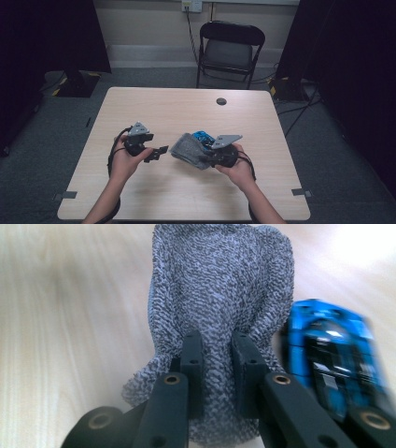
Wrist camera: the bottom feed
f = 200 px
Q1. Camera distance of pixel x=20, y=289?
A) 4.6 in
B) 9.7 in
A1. B) 9.7 in

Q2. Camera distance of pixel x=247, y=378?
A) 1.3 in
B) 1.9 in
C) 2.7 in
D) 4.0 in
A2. C) 2.7 in

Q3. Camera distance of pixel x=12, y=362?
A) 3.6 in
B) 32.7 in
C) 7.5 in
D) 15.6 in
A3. C) 7.5 in

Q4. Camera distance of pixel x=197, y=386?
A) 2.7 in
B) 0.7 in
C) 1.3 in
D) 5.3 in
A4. A) 2.7 in

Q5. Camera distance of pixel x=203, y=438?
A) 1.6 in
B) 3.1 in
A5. B) 3.1 in

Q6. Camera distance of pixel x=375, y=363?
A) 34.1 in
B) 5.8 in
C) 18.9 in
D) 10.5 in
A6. B) 5.8 in

